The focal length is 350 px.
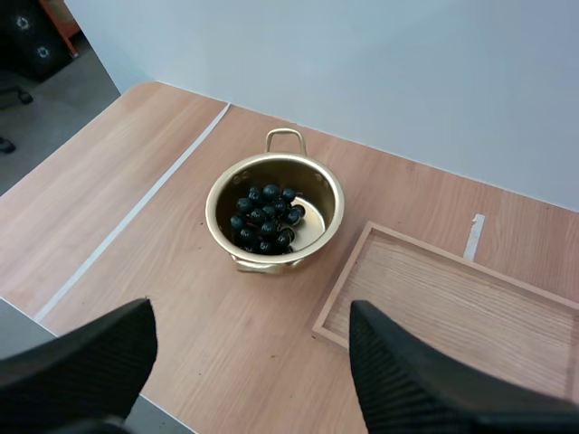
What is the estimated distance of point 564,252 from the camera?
43.6cm

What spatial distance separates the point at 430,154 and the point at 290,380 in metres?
0.37

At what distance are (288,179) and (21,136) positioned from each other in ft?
5.98

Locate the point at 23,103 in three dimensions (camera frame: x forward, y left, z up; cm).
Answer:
(182.5, 141.7, 61.5)

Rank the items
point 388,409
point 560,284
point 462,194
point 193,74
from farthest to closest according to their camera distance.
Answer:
point 193,74 → point 462,194 → point 560,284 → point 388,409

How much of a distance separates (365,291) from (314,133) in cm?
29.1

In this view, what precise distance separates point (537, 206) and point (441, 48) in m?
0.26

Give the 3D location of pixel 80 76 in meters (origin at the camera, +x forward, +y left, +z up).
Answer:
(1.935, 1.186, 0.804)

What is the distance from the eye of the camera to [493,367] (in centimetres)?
36.1

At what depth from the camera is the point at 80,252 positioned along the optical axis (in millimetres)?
486

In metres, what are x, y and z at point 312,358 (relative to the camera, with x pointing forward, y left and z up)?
(0.386, -0.021, -0.153)

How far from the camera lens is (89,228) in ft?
1.67

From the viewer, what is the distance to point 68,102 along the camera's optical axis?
5.940 feet

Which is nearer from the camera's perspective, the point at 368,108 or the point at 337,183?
the point at 337,183

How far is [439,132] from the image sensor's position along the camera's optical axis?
0.48m

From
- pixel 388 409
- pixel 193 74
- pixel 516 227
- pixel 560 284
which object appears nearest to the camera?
pixel 388 409

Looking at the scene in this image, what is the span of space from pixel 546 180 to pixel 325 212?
292 mm

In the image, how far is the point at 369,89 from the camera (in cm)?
47.7

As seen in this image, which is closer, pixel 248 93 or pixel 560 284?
pixel 560 284

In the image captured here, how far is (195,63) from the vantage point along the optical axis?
0.61 m

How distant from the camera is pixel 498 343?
37.4 cm

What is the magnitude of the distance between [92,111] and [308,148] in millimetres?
1630

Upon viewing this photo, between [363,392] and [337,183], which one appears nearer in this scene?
[363,392]
